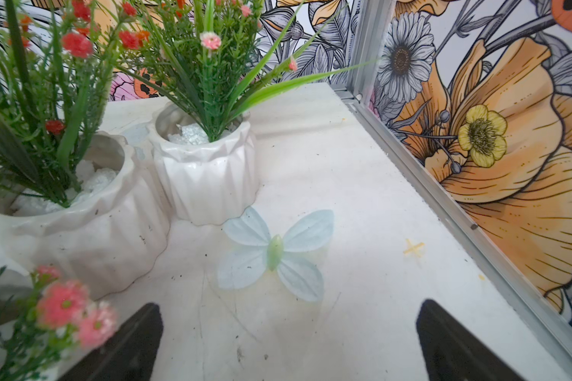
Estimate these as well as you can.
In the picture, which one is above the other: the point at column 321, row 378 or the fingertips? the fingertips
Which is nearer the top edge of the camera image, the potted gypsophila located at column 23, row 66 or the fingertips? the potted gypsophila located at column 23, row 66
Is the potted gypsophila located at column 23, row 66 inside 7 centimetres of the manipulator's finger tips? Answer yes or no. no
